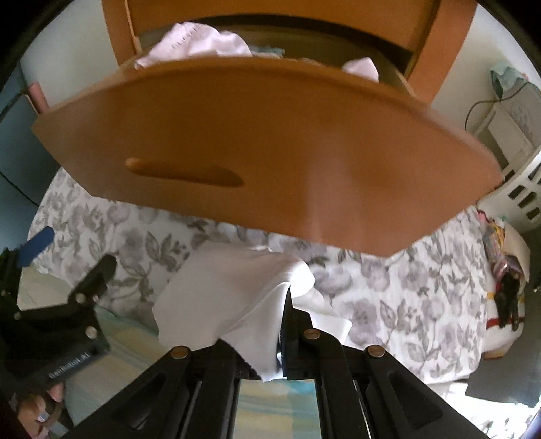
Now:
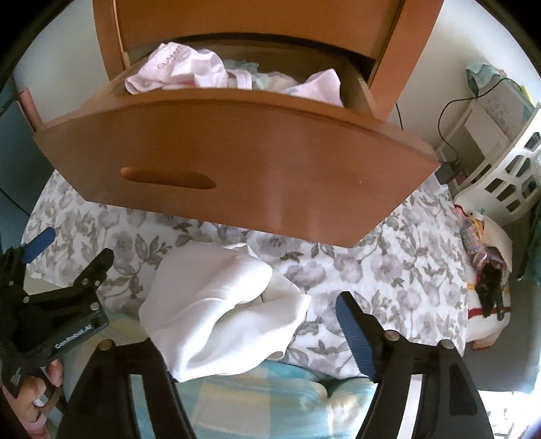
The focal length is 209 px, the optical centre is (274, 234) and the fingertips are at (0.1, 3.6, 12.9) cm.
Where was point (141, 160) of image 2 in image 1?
[153, 149]
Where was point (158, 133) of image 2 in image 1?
[174, 115]
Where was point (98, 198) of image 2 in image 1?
[105, 193]
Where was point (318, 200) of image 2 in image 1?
[361, 203]
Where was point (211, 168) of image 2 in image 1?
[237, 160]
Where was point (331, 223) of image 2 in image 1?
[375, 231]
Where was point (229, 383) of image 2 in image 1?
[250, 406]
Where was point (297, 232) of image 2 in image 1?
[333, 240]
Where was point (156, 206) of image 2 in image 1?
[170, 205]
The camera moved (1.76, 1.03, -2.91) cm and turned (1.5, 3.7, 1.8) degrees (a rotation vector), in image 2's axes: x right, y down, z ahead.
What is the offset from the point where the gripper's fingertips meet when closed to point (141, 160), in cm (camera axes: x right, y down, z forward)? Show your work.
In image 1: (153, 149)
Lens distortion: too large to triangulate
Depth by eye: about 13.7 cm
Right of the camera: about -10.9 cm
Down from the camera: about -6.0 cm
Offset = (right, down, depth) - fingertips = (-10.9, -6.0, 13.7) - (0.1, 3.6, 12.9) = (-11.0, -9.6, 0.8) cm
Would the fingertips close on that exact spot? no
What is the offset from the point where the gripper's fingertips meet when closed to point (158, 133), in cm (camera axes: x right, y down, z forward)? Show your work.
In image 1: (174, 115)
Lens distortion: too large to triangulate
Depth by eye: about 11.2 cm
Right of the camera: about -7.8 cm
Down from the camera: about -6.7 cm
Offset = (right, down, depth) - fingertips = (-7.8, -6.7, 11.2) - (0.1, 3.6, 12.9) = (-7.9, -10.3, -1.7) cm
Would the fingertips close on that exact spot? no
